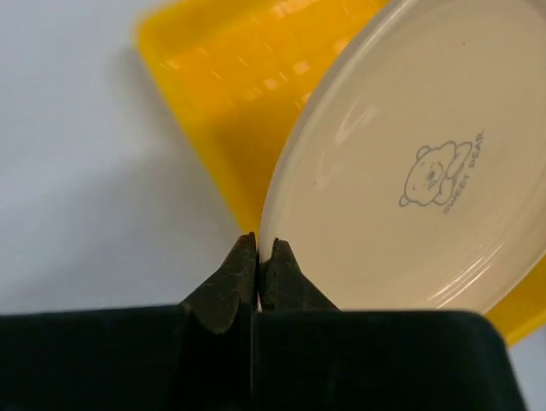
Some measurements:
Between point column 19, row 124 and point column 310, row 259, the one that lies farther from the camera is point column 19, row 124.
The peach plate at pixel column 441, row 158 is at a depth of 0.164 metres.
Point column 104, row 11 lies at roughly 0.326 metres from the camera.
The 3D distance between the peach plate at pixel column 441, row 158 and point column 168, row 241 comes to 0.251 metres.
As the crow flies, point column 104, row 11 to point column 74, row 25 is 0.026 metres.
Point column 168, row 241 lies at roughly 0.351 metres from the camera.
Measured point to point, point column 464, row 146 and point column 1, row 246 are 0.351 metres apart.
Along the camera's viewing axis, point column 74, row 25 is 0.324 metres out.
